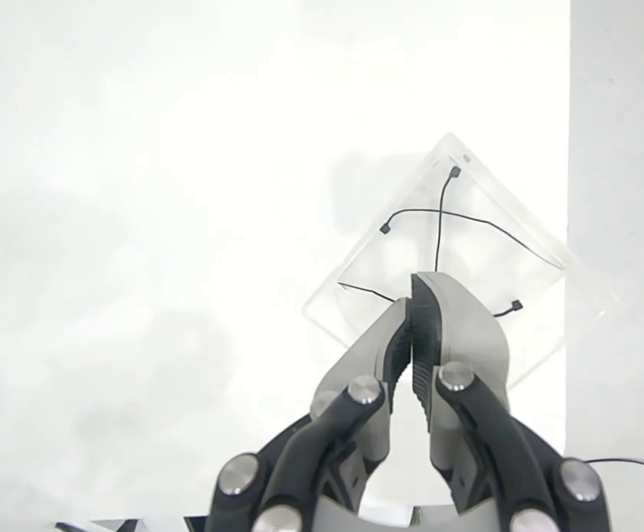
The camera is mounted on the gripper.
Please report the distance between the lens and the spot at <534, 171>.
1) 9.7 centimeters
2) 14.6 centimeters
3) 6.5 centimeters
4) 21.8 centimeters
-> 2
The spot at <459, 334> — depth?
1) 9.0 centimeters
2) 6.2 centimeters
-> 1
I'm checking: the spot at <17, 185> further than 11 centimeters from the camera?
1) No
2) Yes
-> 2
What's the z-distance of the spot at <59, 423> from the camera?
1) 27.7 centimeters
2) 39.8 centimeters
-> 1
